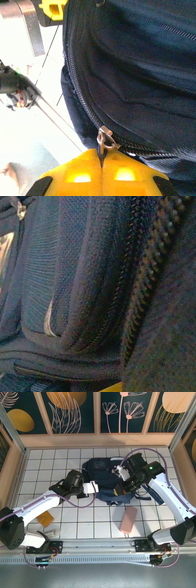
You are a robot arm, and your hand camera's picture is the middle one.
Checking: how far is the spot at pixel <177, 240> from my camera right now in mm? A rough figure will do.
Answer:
55
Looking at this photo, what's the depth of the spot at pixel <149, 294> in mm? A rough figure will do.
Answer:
60
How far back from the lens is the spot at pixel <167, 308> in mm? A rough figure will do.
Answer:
58
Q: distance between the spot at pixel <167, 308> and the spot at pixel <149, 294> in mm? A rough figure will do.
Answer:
5
